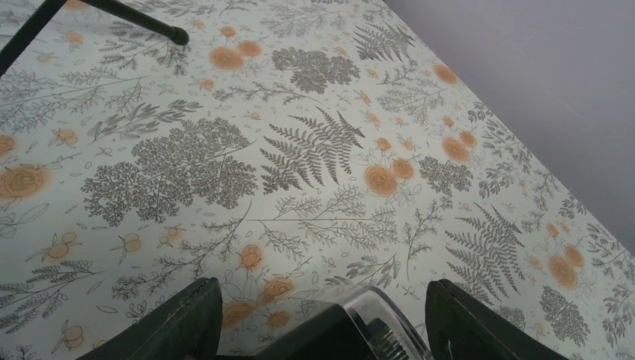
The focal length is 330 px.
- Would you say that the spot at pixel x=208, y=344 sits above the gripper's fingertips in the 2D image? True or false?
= False.
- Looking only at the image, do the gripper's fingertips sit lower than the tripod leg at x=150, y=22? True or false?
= True.
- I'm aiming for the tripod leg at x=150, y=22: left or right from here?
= left
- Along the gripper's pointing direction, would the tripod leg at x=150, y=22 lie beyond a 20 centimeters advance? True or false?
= True.
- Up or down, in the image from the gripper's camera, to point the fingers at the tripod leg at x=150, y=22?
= up
